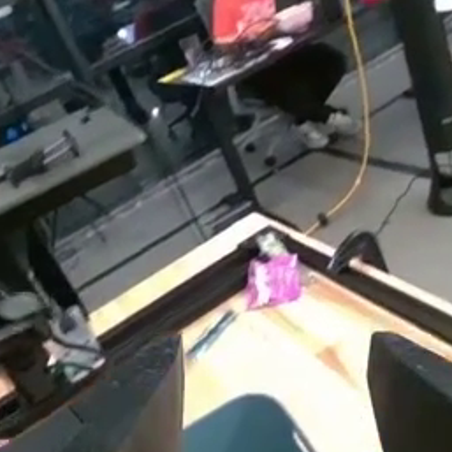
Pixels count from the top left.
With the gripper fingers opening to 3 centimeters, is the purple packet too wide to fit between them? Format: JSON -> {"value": true}
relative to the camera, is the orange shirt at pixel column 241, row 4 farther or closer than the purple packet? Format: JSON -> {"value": "farther"}
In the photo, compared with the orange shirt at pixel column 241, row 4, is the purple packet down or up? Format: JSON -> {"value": "down"}
